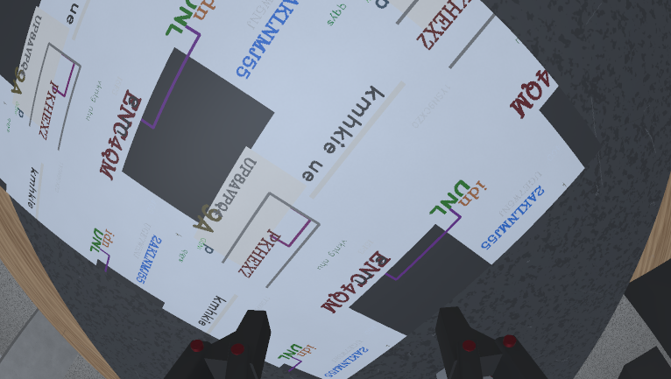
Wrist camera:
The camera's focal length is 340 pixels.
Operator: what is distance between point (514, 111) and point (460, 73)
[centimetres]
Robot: About 2.7 centimetres.
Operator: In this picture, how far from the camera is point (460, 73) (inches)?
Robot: Looks like 4.4 inches.
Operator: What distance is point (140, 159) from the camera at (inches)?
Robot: 5.1 inches from the camera.
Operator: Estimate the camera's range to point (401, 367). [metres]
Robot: 0.186 metres from the camera.
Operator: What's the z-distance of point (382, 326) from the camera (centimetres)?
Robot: It's about 16.8 centimetres away.
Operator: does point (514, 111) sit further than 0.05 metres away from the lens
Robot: yes
